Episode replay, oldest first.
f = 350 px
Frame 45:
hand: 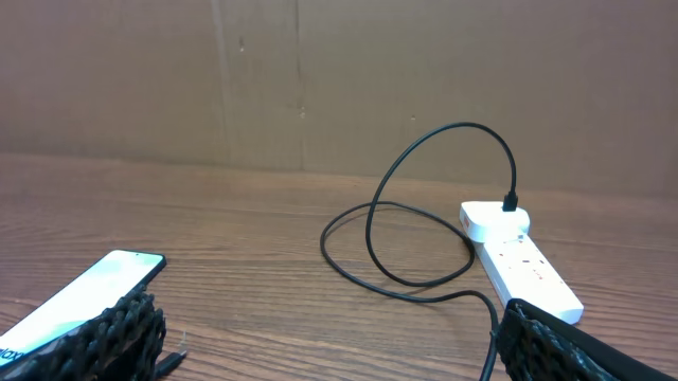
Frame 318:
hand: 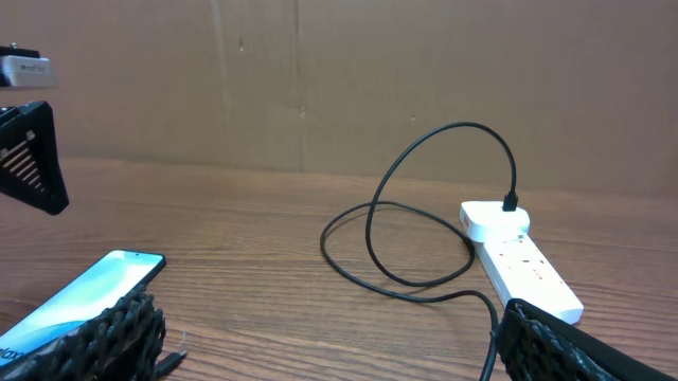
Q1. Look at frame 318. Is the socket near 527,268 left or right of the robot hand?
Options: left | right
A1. right

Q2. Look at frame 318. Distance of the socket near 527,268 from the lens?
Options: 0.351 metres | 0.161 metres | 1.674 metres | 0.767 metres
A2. 0.351 metres

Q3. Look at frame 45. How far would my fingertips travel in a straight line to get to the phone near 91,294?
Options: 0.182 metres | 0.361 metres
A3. 0.361 metres

